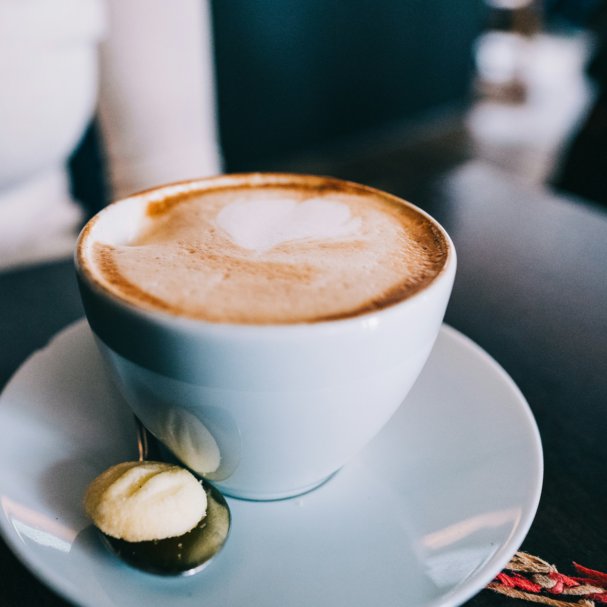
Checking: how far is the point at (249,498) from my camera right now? 219 mm.
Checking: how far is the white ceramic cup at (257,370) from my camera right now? 177 mm.
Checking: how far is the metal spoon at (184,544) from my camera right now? 187 mm.
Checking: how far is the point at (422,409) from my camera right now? 242 mm.
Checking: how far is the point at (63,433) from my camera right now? 228 mm.
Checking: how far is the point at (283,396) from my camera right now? 184 mm.
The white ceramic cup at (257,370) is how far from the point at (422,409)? 88 mm.
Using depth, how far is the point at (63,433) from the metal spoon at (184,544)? 64 mm.
